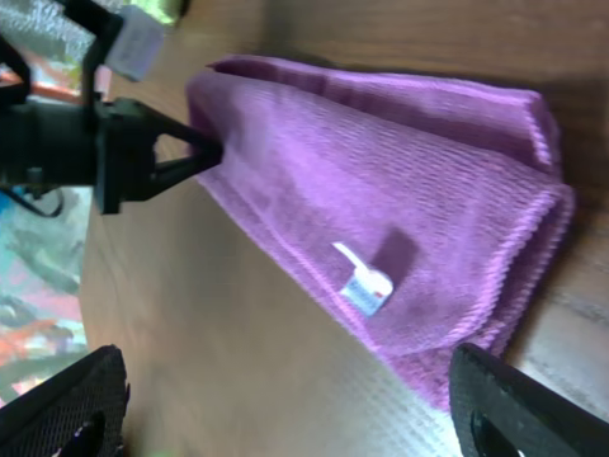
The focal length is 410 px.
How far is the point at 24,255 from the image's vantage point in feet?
3.687

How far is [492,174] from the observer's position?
0.135m

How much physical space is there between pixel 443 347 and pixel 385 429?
2.54 inches

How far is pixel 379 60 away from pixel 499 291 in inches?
5.17

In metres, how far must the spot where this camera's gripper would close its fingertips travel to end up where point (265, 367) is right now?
0.186

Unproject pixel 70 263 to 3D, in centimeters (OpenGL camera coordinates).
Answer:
(-70.7, -10.5, -120.0)

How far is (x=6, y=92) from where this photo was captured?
23.6cm

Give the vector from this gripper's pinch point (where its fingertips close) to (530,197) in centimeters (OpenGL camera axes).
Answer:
(7.2, 4.4, -2.9)

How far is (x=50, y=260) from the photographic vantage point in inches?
45.88

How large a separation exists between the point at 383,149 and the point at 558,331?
0.292ft

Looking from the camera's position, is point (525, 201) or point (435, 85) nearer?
point (525, 201)

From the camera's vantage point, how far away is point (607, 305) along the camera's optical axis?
0.413 ft

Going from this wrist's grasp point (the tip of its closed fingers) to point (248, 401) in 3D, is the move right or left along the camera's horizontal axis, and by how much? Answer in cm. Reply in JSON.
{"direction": "left", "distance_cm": 3.4}

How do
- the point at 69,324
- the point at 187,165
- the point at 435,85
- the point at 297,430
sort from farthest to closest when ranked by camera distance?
the point at 69,324 → the point at 187,165 → the point at 297,430 → the point at 435,85

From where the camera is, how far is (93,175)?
266 millimetres

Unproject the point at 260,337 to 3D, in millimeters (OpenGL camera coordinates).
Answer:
(-30, -74, -279)

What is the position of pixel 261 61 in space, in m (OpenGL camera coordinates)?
(-0.030, 0.116, -0.283)

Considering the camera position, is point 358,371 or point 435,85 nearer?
point 435,85

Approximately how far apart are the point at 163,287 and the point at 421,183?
36.8 cm

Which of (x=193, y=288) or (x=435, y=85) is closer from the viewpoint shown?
(x=435, y=85)

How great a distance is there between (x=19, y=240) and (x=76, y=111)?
1061mm

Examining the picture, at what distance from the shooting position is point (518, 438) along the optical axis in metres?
0.072

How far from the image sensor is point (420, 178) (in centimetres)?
15.6

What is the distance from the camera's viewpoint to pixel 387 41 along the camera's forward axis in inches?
8.08

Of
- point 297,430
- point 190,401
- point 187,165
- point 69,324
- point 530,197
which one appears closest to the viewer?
point 530,197

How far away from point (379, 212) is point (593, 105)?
0.080 m

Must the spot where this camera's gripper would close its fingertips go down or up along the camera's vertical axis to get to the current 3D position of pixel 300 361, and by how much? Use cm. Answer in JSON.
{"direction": "down", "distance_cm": 4.3}
